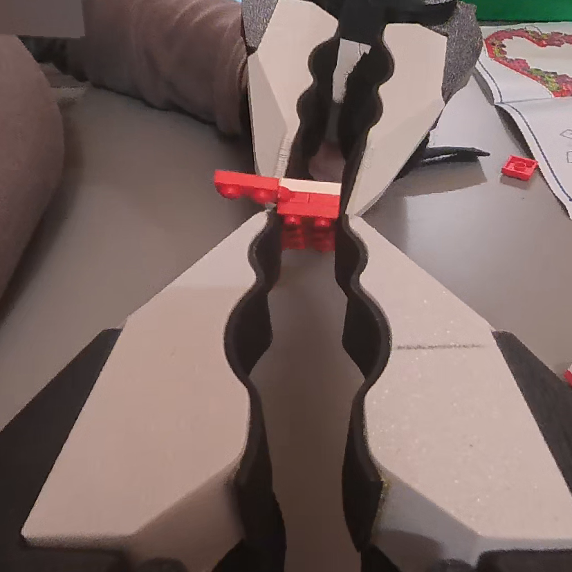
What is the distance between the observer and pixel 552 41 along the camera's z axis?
42.0cm

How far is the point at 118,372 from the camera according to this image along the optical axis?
3.51 inches

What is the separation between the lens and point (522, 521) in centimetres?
6.5

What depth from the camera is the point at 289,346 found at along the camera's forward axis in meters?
0.23

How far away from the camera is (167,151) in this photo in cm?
35.3
